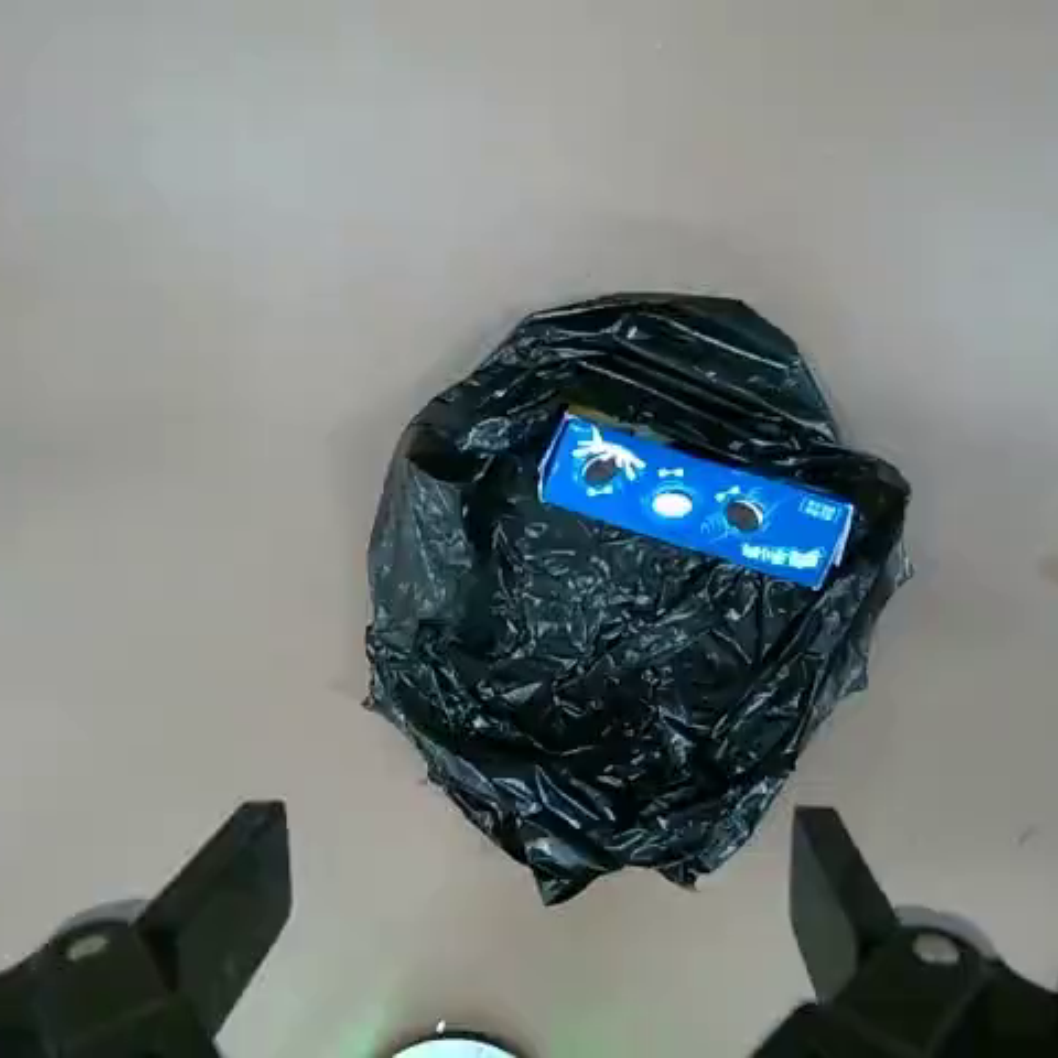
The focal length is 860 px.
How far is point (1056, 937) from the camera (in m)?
0.658
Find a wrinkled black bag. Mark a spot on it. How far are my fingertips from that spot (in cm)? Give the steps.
Where the fingertips would meet: at (545, 818), depth ≈ 15.6 cm
Wrinkled black bag: at (613, 693), depth ≈ 58.3 cm
Ahead = object depth - fingertip depth = 58.3 - 15.6 = 42.7 cm
Right of the fingertips ≈ 2.4 cm
Down from the fingertips ≈ 5.3 cm
Distance = √(ahead² + right² + down²) = √(42.7² + 2.4² + 5.3²) = 43.1 cm
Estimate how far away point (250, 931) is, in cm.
12.7
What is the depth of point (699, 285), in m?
0.513
